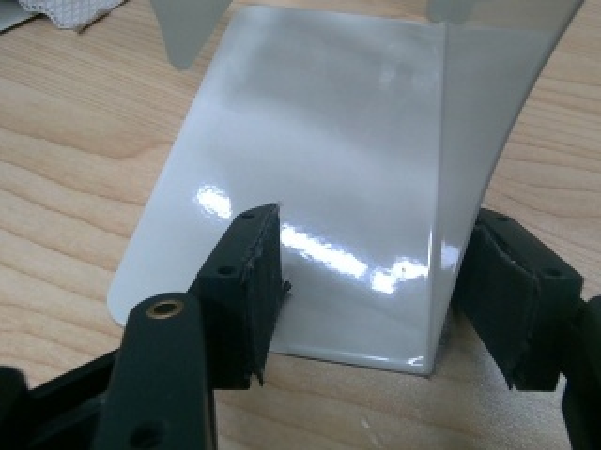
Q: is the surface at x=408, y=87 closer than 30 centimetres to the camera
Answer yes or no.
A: Yes
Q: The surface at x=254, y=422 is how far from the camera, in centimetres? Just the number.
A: 9.4
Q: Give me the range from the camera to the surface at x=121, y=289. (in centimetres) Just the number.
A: 11.5
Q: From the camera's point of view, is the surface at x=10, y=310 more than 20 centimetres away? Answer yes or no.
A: No
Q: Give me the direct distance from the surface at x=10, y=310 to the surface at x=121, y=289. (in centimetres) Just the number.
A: 2.9
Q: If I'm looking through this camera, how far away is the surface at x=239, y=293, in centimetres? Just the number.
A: 6.8
